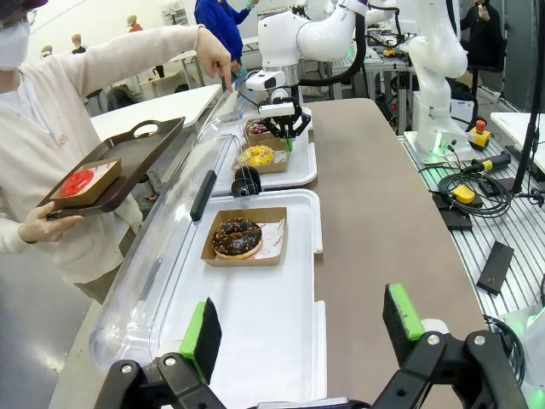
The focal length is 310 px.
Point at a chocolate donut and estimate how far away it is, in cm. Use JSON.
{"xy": [237, 238], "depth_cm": 55.3}
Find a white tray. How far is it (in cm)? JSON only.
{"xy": [271, 358], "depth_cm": 39.0}
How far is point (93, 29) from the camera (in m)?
3.550
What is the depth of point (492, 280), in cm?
53.9
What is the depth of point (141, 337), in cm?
25.6
